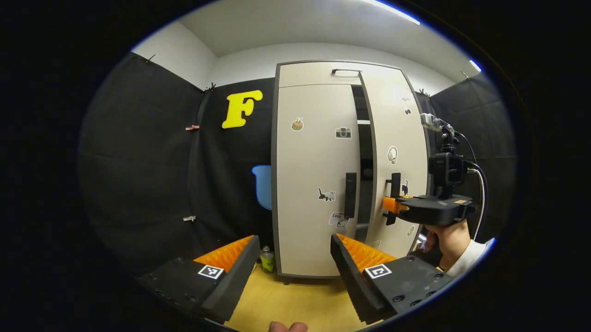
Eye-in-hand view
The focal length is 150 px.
The camera is separated from point (316, 90) by 44 centimetres.
Point (264, 136) lies at roughly 86 centimetres from the camera.
For point (235, 97) versus point (339, 105), the deeper object is point (235, 97).
Measured from the camera, point (400, 137) is 38 centimetres away.
Comparing point (223, 262) and point (348, 75), the smaller distance from the camera belongs to point (223, 262).
A string stretched from point (235, 97) to point (316, 90) would measure 72 centimetres.
The vector from point (348, 75) to point (264, 136) has a length of 61 centimetres.
